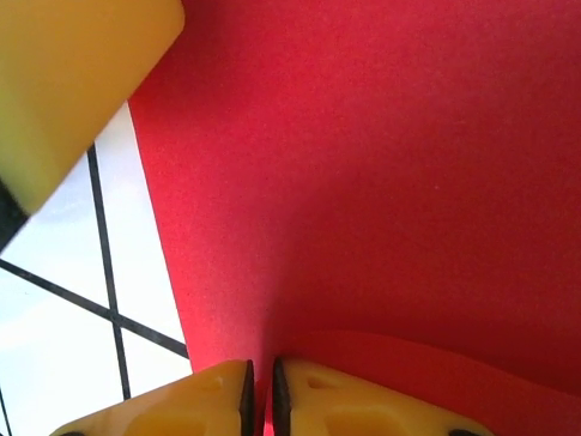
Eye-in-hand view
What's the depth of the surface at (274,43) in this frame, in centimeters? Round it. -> 7 cm
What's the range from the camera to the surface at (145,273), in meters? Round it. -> 0.11 m
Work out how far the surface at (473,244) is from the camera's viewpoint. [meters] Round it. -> 0.07 m
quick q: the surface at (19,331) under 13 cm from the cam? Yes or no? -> No
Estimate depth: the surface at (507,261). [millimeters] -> 64 mm
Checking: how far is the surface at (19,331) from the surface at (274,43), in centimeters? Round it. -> 15 cm
